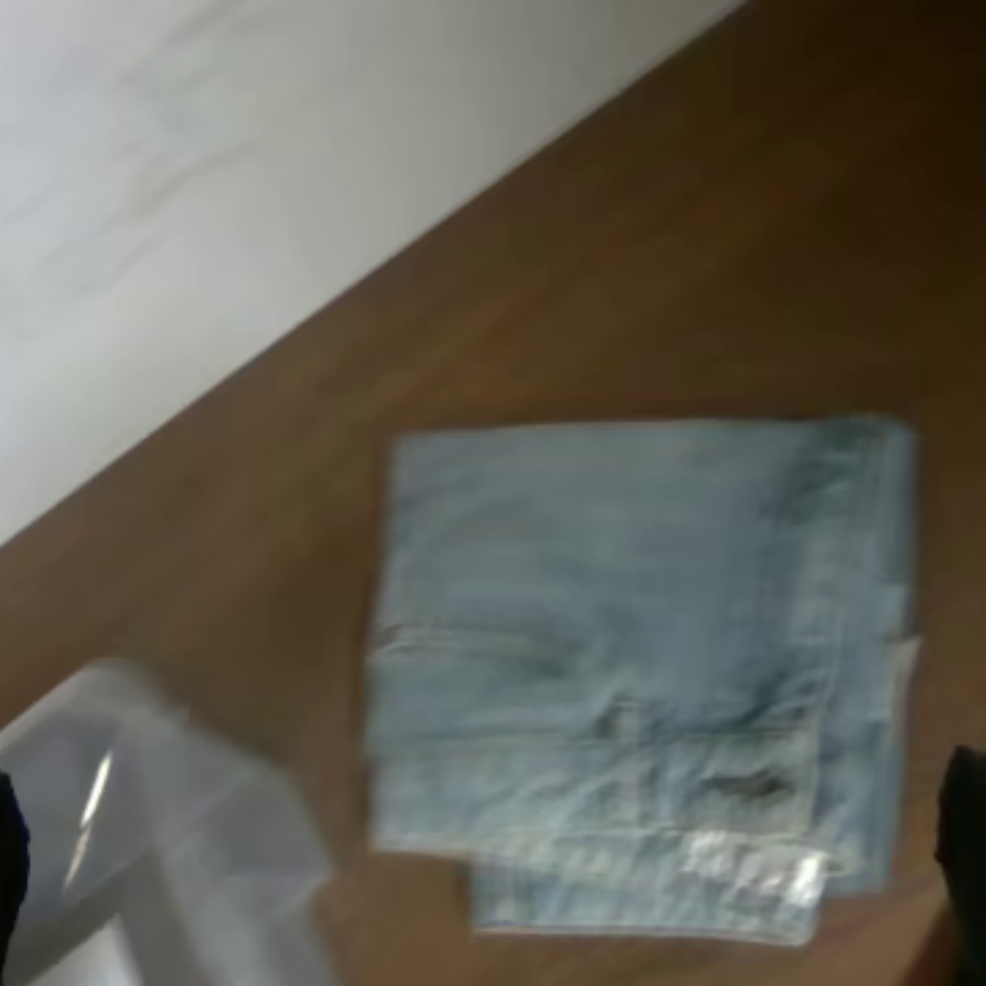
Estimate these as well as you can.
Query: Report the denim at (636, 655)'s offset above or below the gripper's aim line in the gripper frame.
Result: You'd move 0.153 metres down.
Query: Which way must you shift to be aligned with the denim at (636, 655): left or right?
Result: Should be right.
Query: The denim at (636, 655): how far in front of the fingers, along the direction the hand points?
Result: Estimated 0.248 metres.
